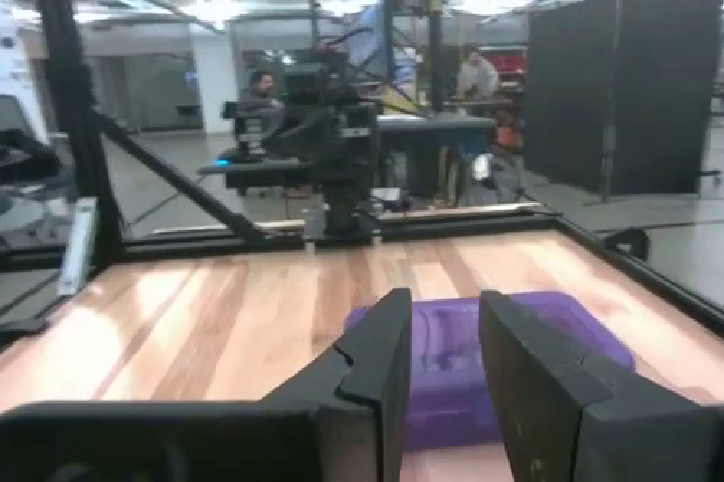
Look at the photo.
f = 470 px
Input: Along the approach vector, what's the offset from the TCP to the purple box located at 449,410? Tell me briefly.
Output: Still 0.168 m.
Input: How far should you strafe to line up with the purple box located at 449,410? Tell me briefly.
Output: 0.021 m to the right, roughly.
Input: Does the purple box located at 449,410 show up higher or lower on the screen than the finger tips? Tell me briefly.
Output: In the picture, the purple box located at 449,410 appears lower than the finger tips.
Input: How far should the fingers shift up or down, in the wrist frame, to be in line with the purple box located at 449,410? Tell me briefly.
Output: 0.183 m down in the tool frame.
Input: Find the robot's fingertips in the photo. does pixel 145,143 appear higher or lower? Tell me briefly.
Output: Pixel 145,143 is higher in the photo.
